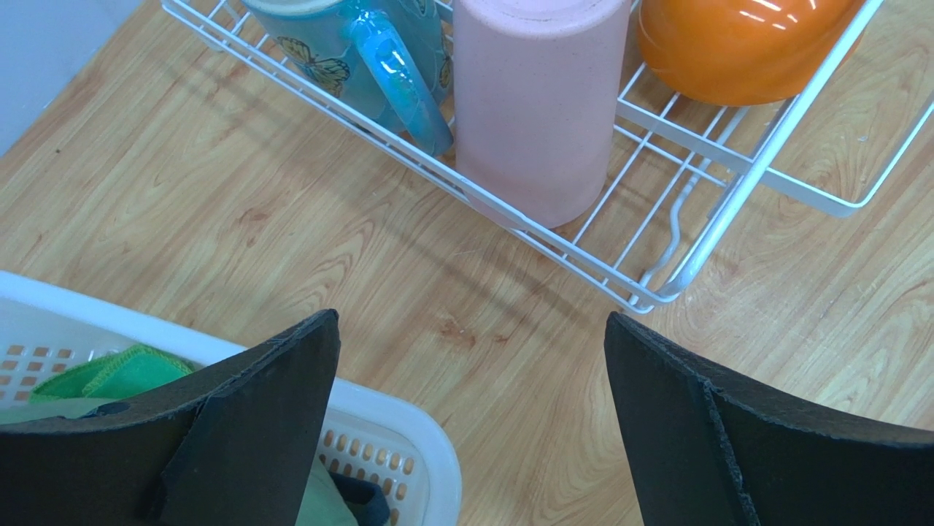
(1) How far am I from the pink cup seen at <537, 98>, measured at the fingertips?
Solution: 3.5 inches
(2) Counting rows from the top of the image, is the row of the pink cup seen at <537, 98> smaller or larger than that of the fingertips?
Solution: smaller
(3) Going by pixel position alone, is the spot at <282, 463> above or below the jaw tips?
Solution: below
